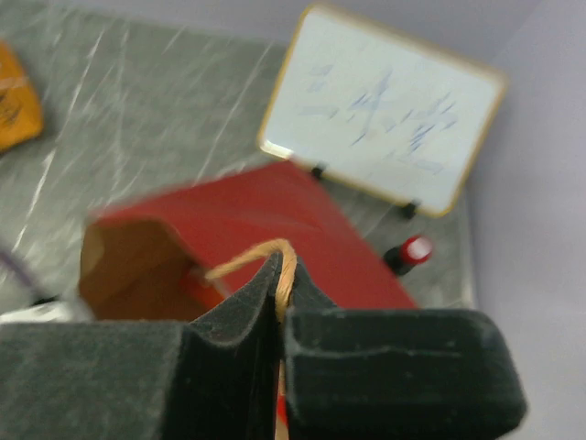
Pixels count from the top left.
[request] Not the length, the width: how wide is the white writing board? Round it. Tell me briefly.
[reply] Close to 30 cm.
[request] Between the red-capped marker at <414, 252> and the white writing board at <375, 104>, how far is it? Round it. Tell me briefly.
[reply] Around 21 cm.
